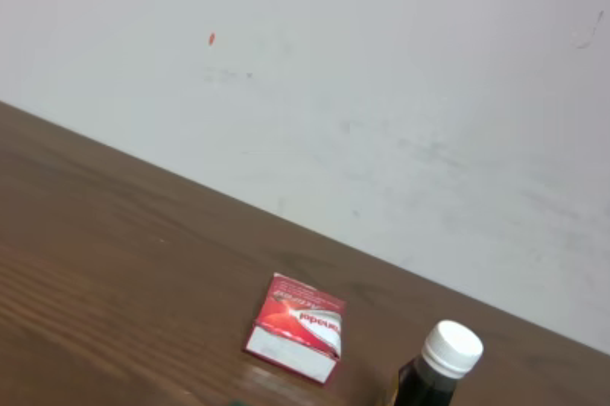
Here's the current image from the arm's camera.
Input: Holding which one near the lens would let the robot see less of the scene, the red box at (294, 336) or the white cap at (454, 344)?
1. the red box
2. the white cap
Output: 1
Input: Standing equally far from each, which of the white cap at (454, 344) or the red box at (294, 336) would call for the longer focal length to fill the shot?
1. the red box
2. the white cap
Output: 2
